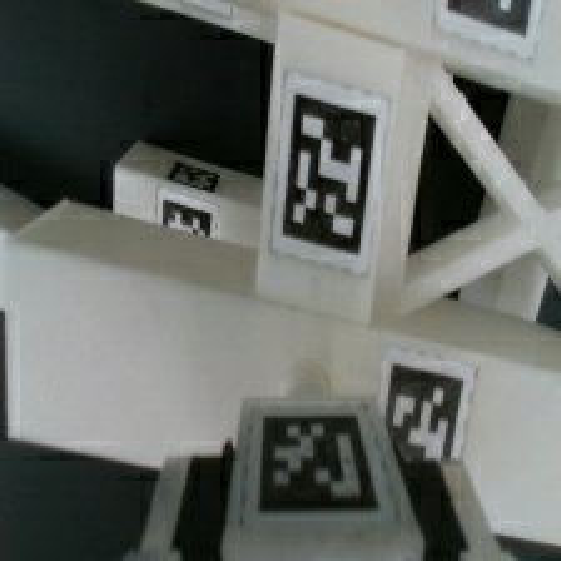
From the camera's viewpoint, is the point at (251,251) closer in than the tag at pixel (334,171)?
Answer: no
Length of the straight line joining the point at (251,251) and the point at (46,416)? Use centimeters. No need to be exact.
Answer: 6 cm
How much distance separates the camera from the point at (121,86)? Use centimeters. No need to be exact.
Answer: 19 cm
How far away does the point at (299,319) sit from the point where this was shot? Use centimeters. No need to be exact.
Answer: 10 cm
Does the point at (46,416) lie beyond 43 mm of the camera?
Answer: yes
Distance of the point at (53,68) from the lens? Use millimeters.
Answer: 183 mm
